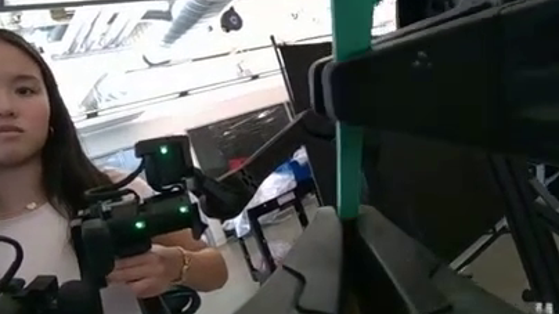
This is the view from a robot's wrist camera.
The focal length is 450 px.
Prompt: Pixel <139, 51> is how far from the camera?
Response: 3.56 metres

Prompt: Please report the distance between the lens and pixel <170, 28>.
Response: 3.50 metres

Prompt: Which is closer to the camera if you compare pixel <222, 28> and pixel <328, 280>?
Response: pixel <328, 280>

Prompt: What's the camera's distance to pixel <525, 109>?
Response: 0.09 metres

Prompt: Verify: pixel <554, 141> has smaller depth from the camera than pixel <118, 104>. Reply YES or NO.
Response: YES

Prompt: How far do you reckon pixel <139, 51> is from pixel <554, 141>?
Response: 3.75 metres

Prompt: how far is pixel <328, 280> from pixel <118, 104> in real life
Response: 3.70 metres

